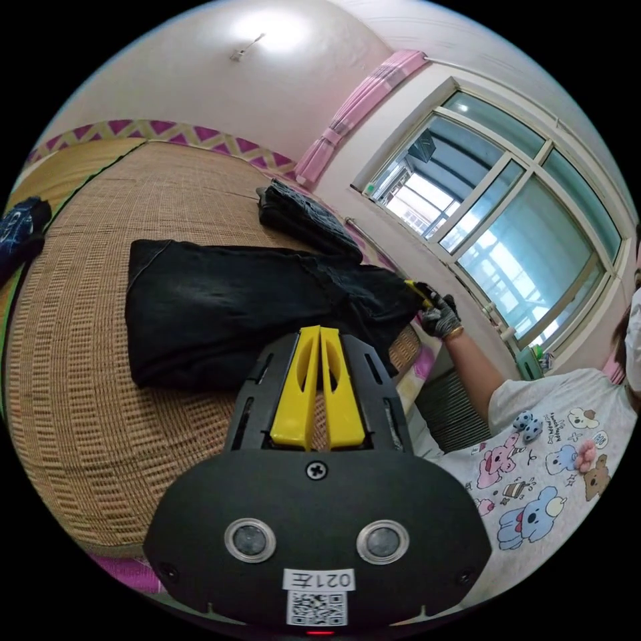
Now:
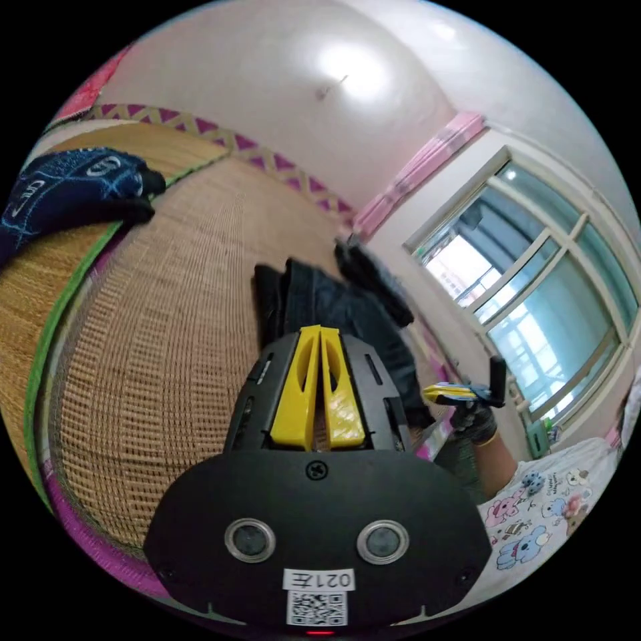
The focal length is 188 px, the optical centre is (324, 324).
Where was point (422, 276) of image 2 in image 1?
[376, 214]
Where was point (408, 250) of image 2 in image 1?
[357, 189]
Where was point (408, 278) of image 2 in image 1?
[360, 217]
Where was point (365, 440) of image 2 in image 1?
on the gripper
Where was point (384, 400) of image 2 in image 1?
on the gripper
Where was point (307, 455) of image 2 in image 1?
on the gripper
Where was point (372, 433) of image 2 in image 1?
on the gripper
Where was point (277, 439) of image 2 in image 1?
on the gripper
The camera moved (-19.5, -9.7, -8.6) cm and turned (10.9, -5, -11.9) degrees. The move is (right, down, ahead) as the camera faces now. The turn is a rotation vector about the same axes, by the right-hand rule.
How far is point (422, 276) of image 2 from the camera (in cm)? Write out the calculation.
In image 1: (376, 214)
Lens distortion: too large to triangulate
Estimated depth ≈ 152.7 cm
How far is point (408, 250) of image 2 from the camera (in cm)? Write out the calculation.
In image 1: (357, 189)
Lens distortion: too large to triangulate
Estimated depth ≈ 168.0 cm
